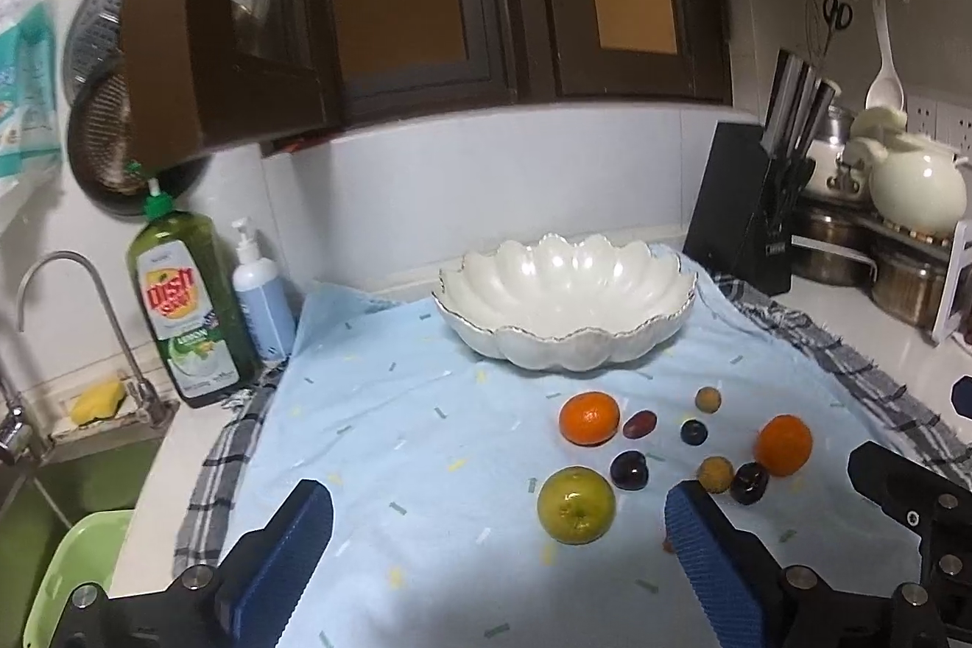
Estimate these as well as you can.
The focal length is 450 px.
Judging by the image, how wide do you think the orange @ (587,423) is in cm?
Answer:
4.6 centimetres
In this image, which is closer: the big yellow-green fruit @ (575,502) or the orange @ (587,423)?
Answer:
the big yellow-green fruit
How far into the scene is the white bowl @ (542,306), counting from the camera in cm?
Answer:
55.3 centimetres
